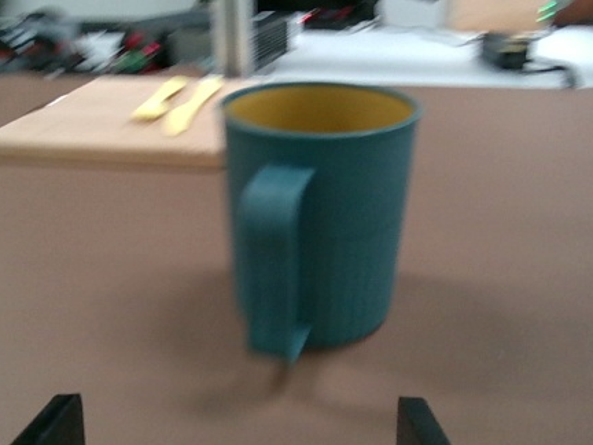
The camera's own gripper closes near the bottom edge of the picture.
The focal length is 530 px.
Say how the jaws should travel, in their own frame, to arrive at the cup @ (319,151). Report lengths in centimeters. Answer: 2.6 centimetres to the right, then 8.6 centimetres up, then 2.8 centimetres forward.
